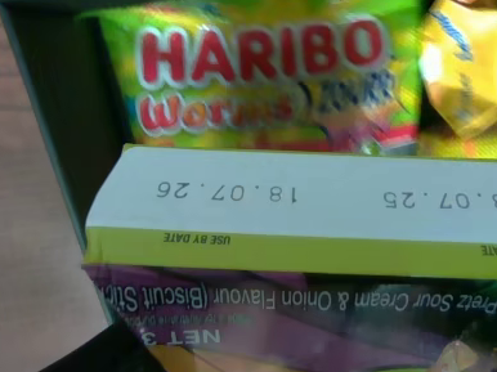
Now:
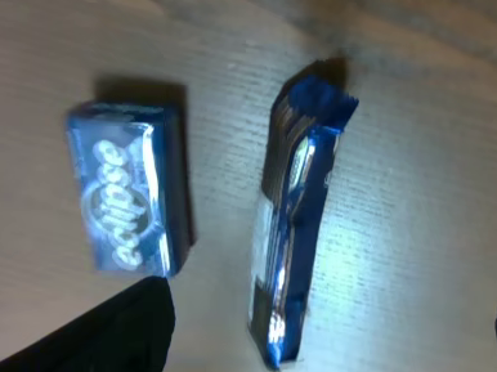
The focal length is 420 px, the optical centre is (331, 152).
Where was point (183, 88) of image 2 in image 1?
out of view
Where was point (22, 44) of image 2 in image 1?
out of view
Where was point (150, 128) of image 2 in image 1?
out of view
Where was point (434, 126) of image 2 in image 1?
out of view
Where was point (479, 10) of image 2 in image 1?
out of view
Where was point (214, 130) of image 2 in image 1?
out of view
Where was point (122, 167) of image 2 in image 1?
out of view
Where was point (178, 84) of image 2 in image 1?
out of view
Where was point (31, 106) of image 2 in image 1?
out of view
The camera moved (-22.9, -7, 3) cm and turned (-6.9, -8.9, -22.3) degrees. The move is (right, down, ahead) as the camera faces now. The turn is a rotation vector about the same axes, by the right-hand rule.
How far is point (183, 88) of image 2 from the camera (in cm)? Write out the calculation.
Match in image 1: out of view, so can't triangulate
Depth ≈ 17.5 cm
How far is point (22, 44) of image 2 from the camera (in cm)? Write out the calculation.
Match in image 1: out of view, so can't triangulate
Depth ≈ 17.1 cm
